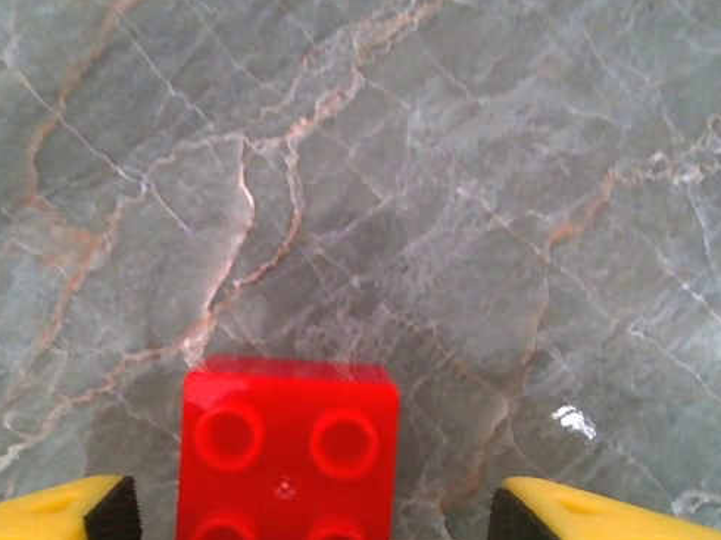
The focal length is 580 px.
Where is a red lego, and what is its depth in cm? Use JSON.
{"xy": [289, 440], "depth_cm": 8.2}
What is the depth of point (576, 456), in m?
0.10
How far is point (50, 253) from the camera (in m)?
0.10
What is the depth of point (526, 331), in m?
0.10
